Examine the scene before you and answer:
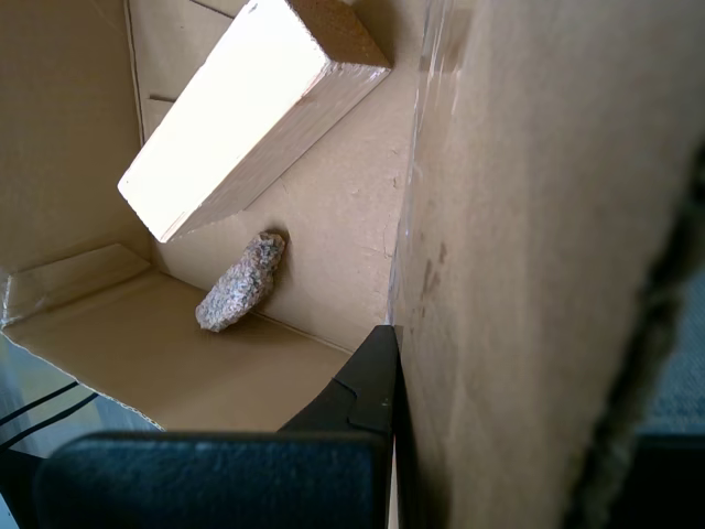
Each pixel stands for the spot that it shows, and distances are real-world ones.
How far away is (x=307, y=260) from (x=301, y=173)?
55mm

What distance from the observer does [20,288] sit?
0.815 ft

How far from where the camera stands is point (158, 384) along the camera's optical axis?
0.233 metres

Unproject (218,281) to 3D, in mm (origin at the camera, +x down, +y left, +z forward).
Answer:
(10, 93, 278)

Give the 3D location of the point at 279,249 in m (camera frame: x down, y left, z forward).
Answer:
(-0.011, 0.052, 0.270)

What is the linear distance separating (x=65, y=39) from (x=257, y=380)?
21.8 cm

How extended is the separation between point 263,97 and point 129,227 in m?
0.184

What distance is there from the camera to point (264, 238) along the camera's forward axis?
0.876 ft

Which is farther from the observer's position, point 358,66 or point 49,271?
point 49,271

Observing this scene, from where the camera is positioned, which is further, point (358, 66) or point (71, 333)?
point (71, 333)

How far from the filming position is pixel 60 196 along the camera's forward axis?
0.835 ft

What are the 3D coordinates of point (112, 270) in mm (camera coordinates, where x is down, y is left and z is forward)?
(3, 174, 297)

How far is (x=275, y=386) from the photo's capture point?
247mm

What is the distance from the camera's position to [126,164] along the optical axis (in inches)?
11.31

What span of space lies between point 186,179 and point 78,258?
0.424 feet

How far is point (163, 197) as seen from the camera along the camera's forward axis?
21.0 cm

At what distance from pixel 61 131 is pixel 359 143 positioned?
0.571 ft

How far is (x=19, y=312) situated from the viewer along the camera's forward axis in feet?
0.822

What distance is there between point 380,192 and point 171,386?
0.515ft

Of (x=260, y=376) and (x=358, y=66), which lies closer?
(x=358, y=66)

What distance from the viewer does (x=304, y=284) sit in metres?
0.281
